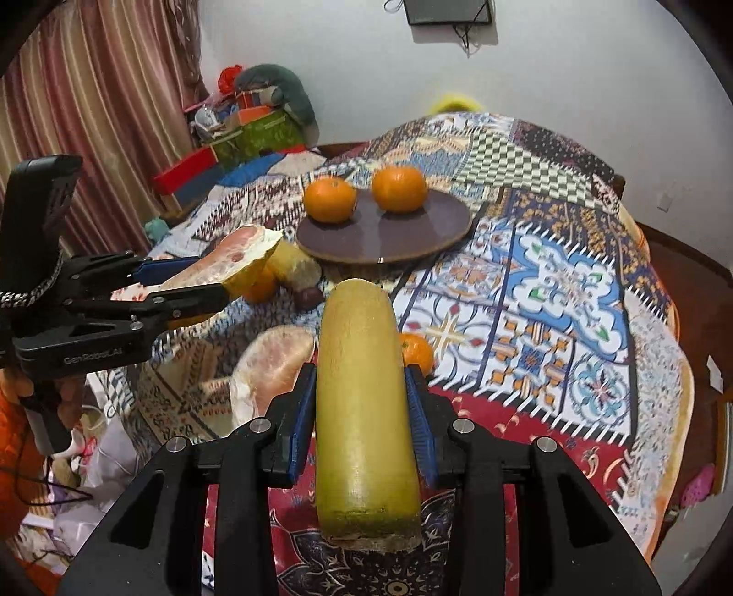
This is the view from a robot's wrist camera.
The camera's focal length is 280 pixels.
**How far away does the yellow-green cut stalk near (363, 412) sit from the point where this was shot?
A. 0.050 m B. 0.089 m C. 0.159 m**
B

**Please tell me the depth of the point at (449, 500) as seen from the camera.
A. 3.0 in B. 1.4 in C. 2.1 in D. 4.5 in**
D

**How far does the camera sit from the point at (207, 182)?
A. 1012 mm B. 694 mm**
A

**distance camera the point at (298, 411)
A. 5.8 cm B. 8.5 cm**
B

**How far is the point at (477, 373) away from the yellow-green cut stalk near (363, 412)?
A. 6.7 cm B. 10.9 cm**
B

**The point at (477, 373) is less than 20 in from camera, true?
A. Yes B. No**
A

